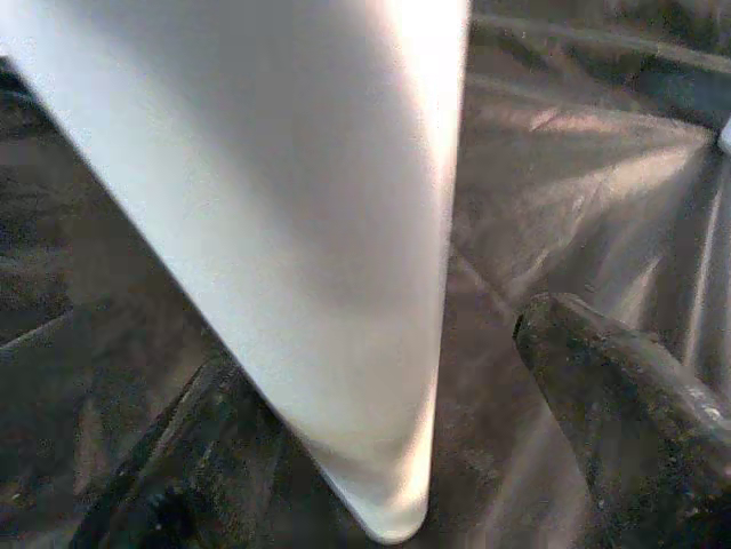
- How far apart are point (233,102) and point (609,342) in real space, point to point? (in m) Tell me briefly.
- ~0.065 meters
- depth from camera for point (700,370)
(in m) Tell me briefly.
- About 0.243 meters.
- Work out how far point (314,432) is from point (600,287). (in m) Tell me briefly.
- approx 0.250 meters
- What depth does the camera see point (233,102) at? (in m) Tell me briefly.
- I'd estimate 0.047 meters.
